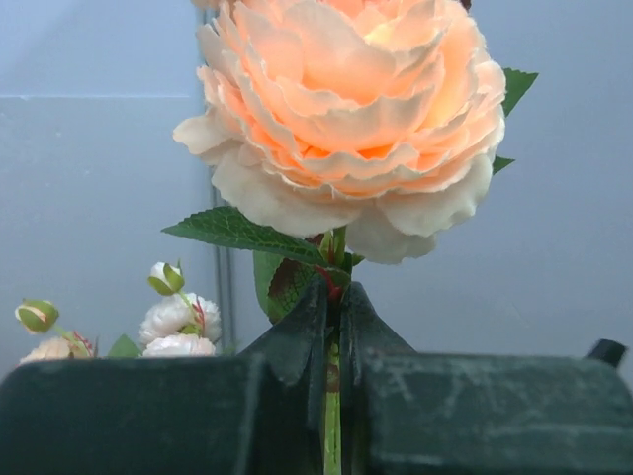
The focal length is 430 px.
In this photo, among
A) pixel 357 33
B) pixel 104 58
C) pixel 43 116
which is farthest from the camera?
pixel 104 58

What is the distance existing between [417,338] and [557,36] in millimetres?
454

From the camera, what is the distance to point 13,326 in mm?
631

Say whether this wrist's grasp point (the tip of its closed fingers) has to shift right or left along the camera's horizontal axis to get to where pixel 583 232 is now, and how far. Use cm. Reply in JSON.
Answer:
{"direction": "right", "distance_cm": 31.6}

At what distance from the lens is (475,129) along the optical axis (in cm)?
9.2

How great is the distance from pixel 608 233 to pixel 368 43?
0.520 m

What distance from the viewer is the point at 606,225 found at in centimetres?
48.2

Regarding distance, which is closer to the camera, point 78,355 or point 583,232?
point 78,355

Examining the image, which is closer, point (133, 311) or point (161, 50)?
point (161, 50)

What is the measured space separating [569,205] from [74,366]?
1.862 feet

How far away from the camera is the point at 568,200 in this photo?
1.632ft

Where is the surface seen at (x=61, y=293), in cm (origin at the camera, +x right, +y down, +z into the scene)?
(-39.1, 8.6, 67.4)

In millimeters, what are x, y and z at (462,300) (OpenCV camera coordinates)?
(213, 92, 611)

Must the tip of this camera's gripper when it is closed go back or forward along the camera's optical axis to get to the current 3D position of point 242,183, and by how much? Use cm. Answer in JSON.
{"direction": "back", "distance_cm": 5.1}

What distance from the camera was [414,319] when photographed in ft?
2.187

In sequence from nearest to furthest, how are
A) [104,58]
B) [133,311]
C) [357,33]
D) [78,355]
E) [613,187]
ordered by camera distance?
[357,33] < [78,355] < [613,187] < [104,58] < [133,311]

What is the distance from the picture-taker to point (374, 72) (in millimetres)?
87

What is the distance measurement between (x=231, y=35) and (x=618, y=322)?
58.2 cm

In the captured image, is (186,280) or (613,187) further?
(186,280)

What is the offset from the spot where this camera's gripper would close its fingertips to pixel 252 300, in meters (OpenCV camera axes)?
(-0.137, 0.112, 0.748)

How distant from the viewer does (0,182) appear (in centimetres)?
57.7

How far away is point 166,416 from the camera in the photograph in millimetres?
32

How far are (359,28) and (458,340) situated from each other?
60.9 cm

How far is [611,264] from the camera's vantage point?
489mm

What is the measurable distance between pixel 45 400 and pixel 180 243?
0.832m

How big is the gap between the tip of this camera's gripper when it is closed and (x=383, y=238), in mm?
56

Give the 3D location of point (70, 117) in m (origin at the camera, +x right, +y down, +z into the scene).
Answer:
(-0.349, -0.171, 0.625)
